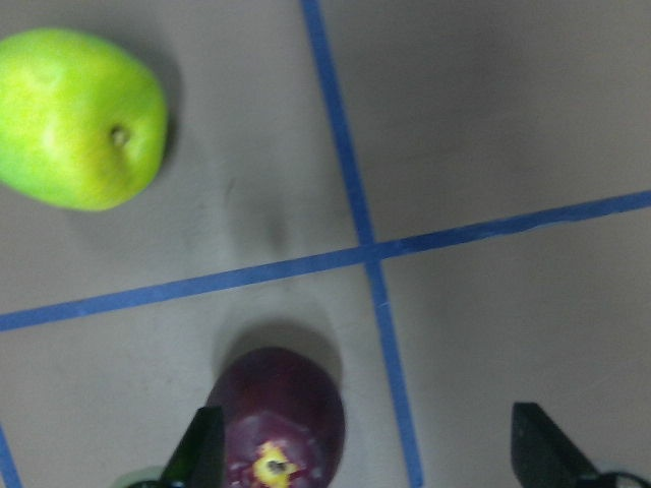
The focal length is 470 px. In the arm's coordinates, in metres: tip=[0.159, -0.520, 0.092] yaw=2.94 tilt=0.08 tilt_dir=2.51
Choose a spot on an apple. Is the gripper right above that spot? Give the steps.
Apple: pixel (84, 107)
Spot straight below the gripper: (339, 325)
Offset right in the image ≈ -0.105 m
Offset up in the image ≈ 0.109 m
Image right, in the arm's axes = (cos(yaw), sin(yaw)) = (cos(2.94), sin(2.94)) = (-0.980, 0.200)
Image up, in the arm's axes = (-sin(yaw), cos(yaw)) = (-0.200, -0.980)
Move = offset right × image right + offset up × image up = -0.105 × (-0.980, 0.200) + 0.109 × (-0.200, -0.980) = (0.081, -0.128) m
New position = tip + move = (0.159, -0.520) + (0.081, -0.128) = (0.240, -0.648) m
Length of the move = √(0.081² + (-0.128)²) = 0.151 m
Lined up (within 0.02 m)? 0.151 ≥ 0.02, so no
